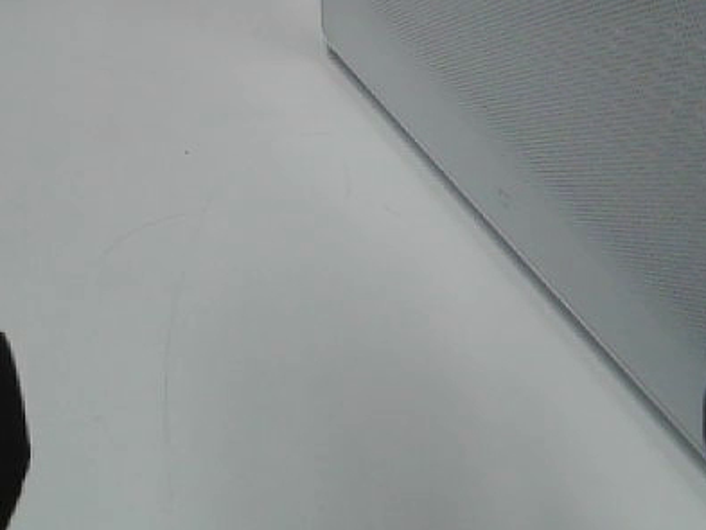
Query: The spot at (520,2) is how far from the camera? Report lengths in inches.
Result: Roughly 13.5 in.
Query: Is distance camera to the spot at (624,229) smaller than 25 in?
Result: Yes.
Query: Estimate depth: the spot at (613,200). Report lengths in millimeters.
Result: I'd estimate 347 mm.
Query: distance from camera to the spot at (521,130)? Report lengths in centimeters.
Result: It's 38.1 cm away.
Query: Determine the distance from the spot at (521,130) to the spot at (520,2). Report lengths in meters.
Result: Close to 0.060 m.
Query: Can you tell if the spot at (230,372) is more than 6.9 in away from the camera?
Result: Yes.
